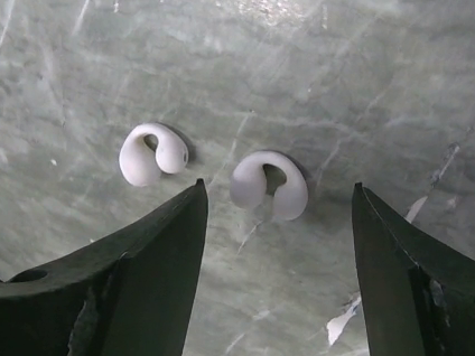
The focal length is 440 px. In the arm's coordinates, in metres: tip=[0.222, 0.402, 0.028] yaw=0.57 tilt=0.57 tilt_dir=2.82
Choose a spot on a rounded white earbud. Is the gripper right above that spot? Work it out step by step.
Rounded white earbud: pixel (249, 176)
Where the gripper would land: (286, 185)
Error right in the picture ≈ -0.012 m
Error up in the picture ≈ 0.003 m
Picture right, in the arm's axes = (cos(yaw), sin(yaw)) = (cos(0.57), sin(0.57)) = (0.842, 0.540)
Picture up, in the arm's axes = (-sin(yaw), cos(yaw)) = (-0.540, 0.842)
Move = error right * picture right + error up * picture up = -0.012 * (0.842, 0.540) + 0.003 * (-0.540, 0.842) = (-0.012, -0.004) m
New position = tip + move = (0.222, 0.402) + (-0.012, -0.004) = (0.210, 0.398) m
Distance to move = sqrt((-0.012)^2 + (-0.004)^2) = 0.013 m
Lined up (within 0.02 m)? 0.013 < 0.02, so yes
